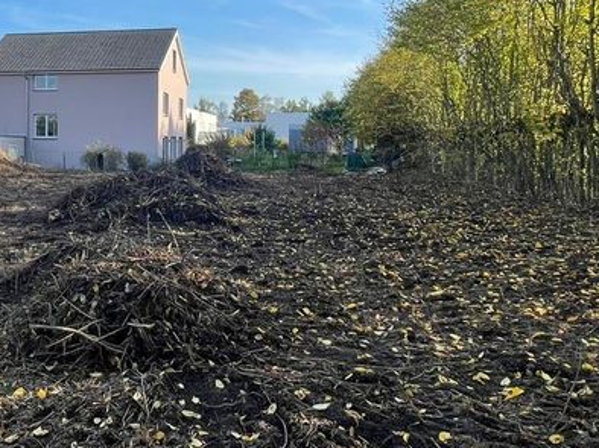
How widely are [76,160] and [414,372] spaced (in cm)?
2425

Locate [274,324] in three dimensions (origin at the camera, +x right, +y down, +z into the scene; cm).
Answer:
(-21, 65, 423)

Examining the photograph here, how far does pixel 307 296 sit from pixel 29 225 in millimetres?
5476

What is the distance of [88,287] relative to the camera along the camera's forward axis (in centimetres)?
383

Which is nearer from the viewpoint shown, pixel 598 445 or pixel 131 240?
pixel 598 445

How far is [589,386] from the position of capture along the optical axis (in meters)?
3.55

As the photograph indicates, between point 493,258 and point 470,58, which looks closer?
point 493,258

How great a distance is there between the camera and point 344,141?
3772 cm

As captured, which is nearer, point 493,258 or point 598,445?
point 598,445

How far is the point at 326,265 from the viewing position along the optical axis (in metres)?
6.27

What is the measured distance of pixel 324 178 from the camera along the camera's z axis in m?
19.6

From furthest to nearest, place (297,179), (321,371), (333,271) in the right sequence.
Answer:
(297,179) → (333,271) → (321,371)

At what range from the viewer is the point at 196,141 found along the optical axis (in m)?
35.8

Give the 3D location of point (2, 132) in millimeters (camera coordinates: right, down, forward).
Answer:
(-13534, -4118, 25790)

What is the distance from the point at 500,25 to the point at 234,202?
586 centimetres

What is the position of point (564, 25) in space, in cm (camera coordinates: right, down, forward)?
(383, -305, 1010)

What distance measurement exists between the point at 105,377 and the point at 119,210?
566cm

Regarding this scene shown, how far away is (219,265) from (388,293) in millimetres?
1689

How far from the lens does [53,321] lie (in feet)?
12.0

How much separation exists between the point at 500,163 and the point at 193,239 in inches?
364

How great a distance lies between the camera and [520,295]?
5293 mm

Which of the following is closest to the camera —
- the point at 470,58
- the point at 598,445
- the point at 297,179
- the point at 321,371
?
the point at 598,445

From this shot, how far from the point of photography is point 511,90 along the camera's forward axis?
13.3 m
